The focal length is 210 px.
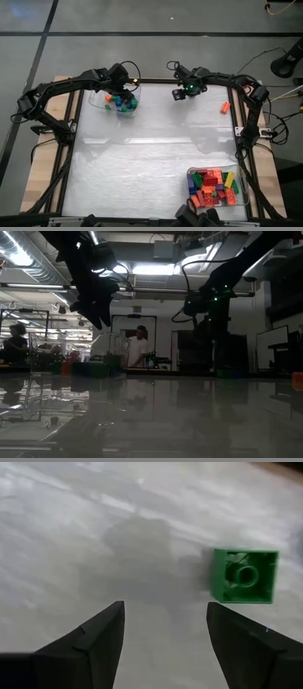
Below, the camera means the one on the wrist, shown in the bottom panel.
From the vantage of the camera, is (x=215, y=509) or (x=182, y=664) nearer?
(x=215, y=509)

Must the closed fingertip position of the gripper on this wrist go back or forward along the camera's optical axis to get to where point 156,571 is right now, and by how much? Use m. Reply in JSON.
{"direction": "forward", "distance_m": 0.034}

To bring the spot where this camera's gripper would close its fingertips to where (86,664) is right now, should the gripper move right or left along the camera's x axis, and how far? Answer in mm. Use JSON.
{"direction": "left", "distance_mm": 27}

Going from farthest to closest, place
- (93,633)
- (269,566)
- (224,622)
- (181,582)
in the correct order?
(181,582), (269,566), (224,622), (93,633)

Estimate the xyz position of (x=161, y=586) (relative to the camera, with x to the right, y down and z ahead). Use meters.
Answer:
(0.007, 0.008, 0.146)

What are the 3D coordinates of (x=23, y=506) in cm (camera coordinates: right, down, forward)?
(-8.5, -4.6, 13.4)

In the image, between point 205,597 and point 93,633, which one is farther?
point 205,597

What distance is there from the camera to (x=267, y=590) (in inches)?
4.88

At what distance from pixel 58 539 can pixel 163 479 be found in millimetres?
81

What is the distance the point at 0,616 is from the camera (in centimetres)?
14.8

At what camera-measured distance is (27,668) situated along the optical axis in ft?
0.114

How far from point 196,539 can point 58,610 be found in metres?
0.110

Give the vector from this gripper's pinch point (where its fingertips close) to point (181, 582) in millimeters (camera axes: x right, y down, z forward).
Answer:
(12, -14, 36)

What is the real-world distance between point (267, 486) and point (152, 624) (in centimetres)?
12.2

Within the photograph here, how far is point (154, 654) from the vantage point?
0.508 ft

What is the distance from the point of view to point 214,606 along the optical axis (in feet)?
0.344

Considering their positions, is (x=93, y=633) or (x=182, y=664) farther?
(x=182, y=664)

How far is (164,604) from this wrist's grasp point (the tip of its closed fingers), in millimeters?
39

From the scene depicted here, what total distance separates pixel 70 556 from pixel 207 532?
0.095 m

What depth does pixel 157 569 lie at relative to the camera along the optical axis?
143 millimetres

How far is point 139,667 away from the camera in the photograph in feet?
0.514

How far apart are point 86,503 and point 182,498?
6.3cm

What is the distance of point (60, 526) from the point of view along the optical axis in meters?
0.137

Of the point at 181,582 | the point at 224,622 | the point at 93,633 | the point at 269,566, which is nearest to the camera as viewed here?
the point at 93,633

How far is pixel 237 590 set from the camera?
12.9 cm

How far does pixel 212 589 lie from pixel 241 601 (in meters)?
0.022

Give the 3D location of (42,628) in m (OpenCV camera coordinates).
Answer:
(-0.081, 0.040, 0.150)
